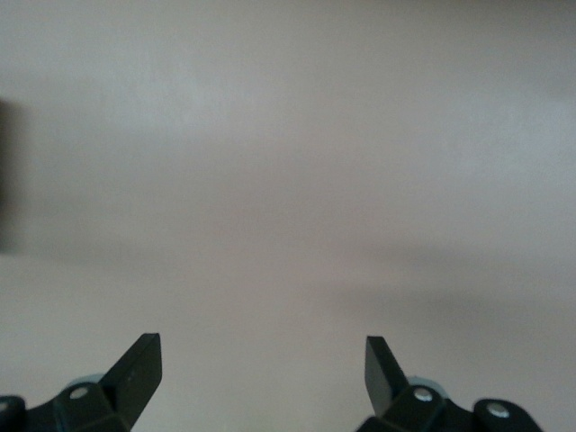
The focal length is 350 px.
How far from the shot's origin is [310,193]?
529 mm

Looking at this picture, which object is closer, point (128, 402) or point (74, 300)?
point (128, 402)

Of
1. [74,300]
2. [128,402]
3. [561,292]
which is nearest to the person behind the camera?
[128,402]

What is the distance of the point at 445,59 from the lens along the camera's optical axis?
488 mm

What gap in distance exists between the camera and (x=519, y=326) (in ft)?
1.798

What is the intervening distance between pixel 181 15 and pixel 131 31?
7.7cm

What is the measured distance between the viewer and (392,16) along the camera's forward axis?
18.98 inches

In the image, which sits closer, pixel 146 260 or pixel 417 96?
pixel 417 96

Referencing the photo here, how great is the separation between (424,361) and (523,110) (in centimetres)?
41.1

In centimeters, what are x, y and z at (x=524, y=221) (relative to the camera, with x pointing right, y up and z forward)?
(35.3, -0.7, 52.1)

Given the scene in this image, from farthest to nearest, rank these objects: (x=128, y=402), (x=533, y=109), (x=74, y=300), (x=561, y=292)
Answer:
(x=74, y=300) > (x=561, y=292) > (x=533, y=109) > (x=128, y=402)

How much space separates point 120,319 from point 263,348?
24.4 centimetres

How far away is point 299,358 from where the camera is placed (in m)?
0.575

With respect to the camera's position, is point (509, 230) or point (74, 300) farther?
point (74, 300)

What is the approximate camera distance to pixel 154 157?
0.531 m

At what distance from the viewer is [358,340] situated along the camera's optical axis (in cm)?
56.4

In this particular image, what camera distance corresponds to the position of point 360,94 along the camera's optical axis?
1.646 feet

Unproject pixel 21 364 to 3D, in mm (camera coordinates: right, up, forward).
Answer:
(-469, -256, 602)

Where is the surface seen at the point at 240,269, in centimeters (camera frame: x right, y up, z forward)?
(-7.9, -8.3, 55.4)

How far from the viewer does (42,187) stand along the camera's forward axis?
1.797ft

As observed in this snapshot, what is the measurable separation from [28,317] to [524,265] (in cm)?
81.4

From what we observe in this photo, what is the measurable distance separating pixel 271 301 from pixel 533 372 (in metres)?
0.440

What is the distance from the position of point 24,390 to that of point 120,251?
320 mm
